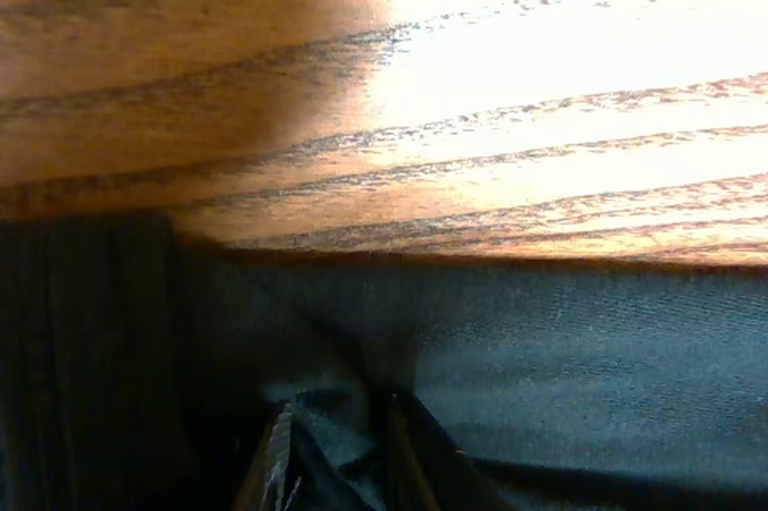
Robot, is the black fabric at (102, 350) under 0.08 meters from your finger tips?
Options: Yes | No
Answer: Yes
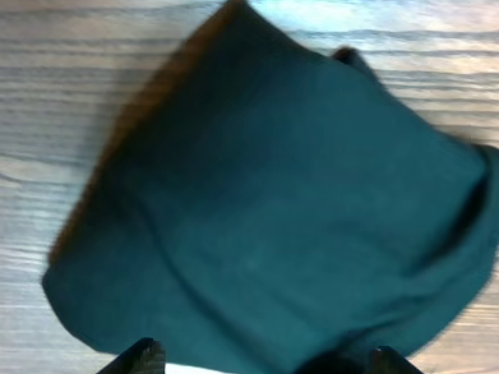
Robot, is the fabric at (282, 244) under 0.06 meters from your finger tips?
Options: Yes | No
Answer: No
